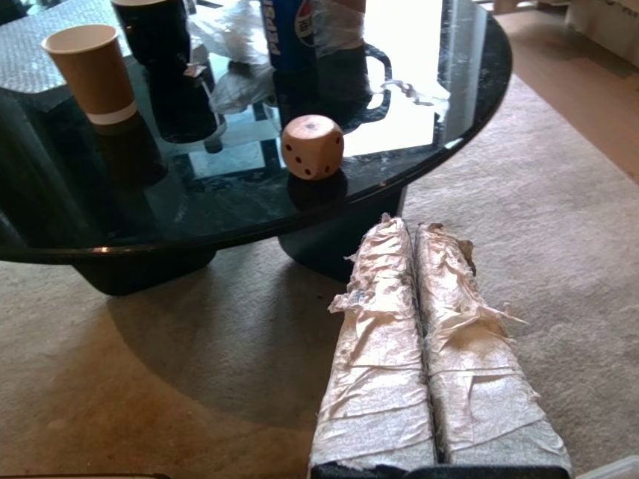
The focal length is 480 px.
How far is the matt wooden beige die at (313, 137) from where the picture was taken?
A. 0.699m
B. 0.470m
B.
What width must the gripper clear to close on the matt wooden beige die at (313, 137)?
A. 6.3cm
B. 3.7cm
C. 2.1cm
A.
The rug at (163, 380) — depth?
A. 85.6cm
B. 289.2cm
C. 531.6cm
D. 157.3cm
A.
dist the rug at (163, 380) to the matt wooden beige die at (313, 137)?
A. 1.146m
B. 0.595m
B.
